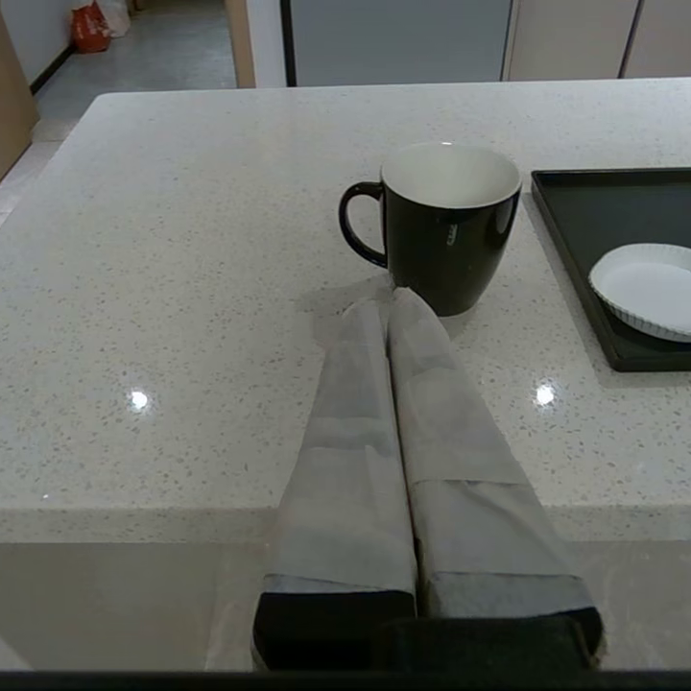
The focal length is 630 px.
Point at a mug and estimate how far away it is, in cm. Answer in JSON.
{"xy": [445, 226], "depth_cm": 38.7}
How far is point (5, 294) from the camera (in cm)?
48.8
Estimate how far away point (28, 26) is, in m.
3.213
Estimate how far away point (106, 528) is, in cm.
35.6
